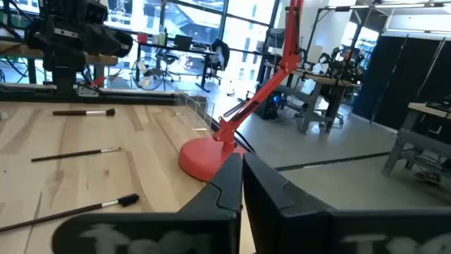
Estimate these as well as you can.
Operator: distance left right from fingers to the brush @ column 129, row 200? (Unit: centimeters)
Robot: left by 14.6 cm
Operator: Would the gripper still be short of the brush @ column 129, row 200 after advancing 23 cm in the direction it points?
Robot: no
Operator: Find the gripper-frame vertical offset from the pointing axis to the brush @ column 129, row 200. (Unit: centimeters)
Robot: down by 15.9 cm
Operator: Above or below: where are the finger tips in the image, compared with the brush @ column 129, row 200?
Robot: above
